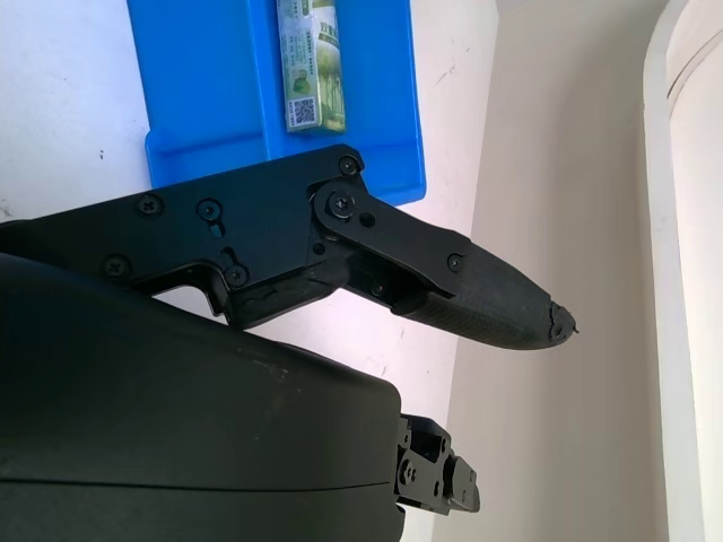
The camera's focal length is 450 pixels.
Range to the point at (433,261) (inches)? I'd say 3.4 in.
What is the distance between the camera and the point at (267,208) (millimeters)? Estimated at 75 mm.
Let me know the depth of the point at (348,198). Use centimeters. 8.0 cm.
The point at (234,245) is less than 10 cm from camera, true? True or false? True
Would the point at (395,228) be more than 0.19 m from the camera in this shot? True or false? False
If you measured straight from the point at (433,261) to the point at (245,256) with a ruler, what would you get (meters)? Close to 0.035 m.
